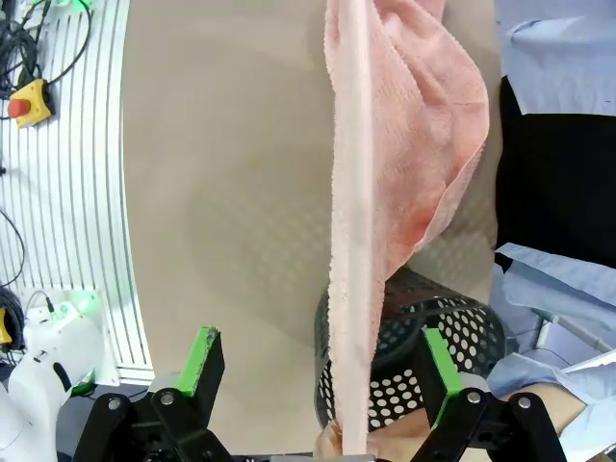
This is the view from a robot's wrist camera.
* **the spot at pixel 575,256 camera depth (millimetres):** 379
* **the spot at pixel 311,114 range from camera (millimetres):** 468
* **distance camera to the spot at pixel 591,162 (millimetres):** 340
* **camera range to the spot at pixel 278,418 (millimetres):** 575
* **Euclidean the spot at pixel 264,98–the spot at pixel 174,309 (millimetres):** 343
* **the spot at pixel 174,309 z distance from camera (millimetres):** 508
